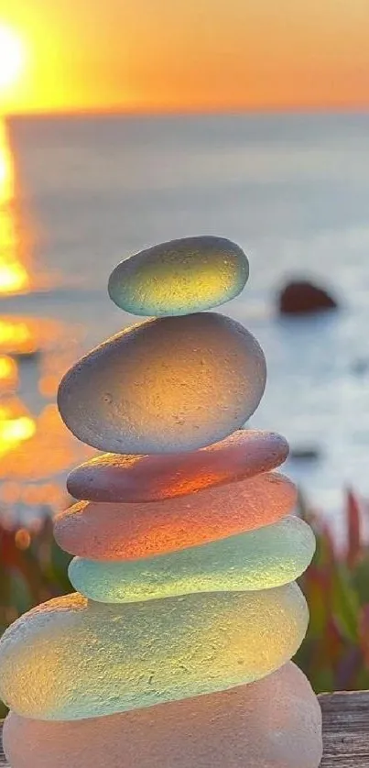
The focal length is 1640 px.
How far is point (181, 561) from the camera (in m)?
0.21
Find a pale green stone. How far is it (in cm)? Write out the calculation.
Location: (202, 566)
Edges: (74, 586), (314, 548)
Apparent span = √((314 - 74)² + (586 - 548)²) = 243 px
Actual span ≈ 3.1 cm
Distance = focal length · actual span / apparent span = 1640 · 3.1 / 243 = 20.9 cm
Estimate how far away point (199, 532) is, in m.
0.21
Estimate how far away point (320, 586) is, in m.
0.29
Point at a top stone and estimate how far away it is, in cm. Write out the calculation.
Location: (179, 278)
Edges: (110, 290), (247, 263)
Apparent span = √((247 - 110)² + (290 - 263)²) = 140 px
Actual span ≈ 1.7 cm
Distance = focal length · actual span / apparent span = 1640 · 1.7 / 140 = 19.9 cm
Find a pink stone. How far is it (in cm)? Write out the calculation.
Location: (173, 520)
Edges: (58, 540), (296, 496)
Apparent span = √((296 - 58)² + (540 - 496)²) = 242 px
Actual span ≈ 3.1 cm
Distance = focal length · actual span / apparent span = 1640 · 3.1 / 242 = 21.0 cm
